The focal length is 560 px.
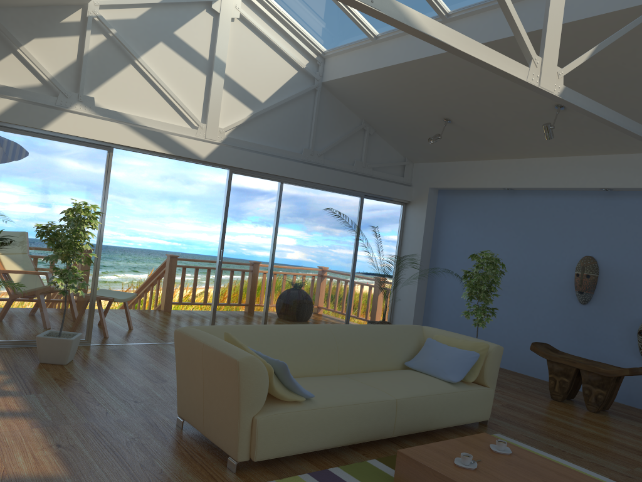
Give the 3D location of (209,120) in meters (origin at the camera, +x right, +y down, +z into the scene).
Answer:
(-1.21, -1.31, 6.05)

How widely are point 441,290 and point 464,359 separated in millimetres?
3471

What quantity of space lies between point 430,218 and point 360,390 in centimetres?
454

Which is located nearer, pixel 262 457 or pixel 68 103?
pixel 262 457

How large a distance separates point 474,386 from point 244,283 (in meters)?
3.13

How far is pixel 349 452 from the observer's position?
3512 millimetres

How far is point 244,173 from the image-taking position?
6.37 metres

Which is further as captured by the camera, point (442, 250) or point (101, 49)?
point (442, 250)

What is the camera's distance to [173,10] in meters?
5.78

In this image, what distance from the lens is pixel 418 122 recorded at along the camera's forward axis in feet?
22.5

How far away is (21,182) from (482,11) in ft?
14.7

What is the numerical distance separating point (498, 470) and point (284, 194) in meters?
4.42

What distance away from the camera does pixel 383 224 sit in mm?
7877

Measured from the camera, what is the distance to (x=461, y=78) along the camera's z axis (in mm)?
5679

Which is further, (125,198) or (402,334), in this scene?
(125,198)

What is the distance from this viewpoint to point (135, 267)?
12.2 meters

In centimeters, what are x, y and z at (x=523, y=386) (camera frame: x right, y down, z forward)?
(216, 156, 594)

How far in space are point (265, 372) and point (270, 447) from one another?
0.42 metres

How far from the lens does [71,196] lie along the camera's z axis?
17.5 ft

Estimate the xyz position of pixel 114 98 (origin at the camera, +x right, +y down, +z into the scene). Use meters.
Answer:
(-2.04, -1.40, 5.48)

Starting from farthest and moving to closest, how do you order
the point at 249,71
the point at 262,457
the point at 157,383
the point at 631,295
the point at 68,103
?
1. the point at 249,71
2. the point at 631,295
3. the point at 68,103
4. the point at 157,383
5. the point at 262,457

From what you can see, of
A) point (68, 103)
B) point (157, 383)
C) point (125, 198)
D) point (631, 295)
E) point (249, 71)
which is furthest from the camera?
point (125, 198)

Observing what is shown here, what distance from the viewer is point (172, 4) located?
5.76 metres
